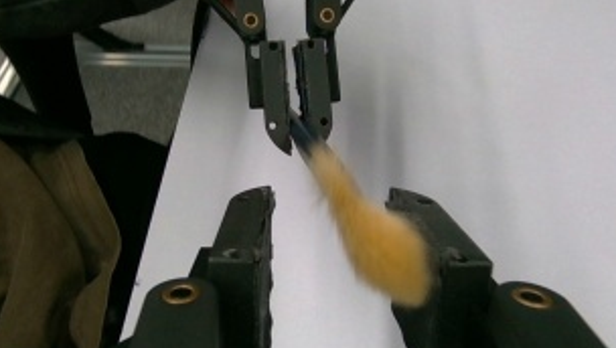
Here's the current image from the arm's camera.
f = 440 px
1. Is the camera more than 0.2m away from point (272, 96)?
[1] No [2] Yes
1
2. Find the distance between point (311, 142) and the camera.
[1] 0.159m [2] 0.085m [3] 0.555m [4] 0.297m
1
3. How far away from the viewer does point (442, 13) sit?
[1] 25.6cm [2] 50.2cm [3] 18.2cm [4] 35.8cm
4
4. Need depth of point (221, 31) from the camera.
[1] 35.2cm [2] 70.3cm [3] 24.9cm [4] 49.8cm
1
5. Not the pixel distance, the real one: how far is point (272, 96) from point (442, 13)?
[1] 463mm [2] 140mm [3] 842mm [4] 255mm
4
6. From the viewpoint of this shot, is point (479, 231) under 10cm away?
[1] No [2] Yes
1
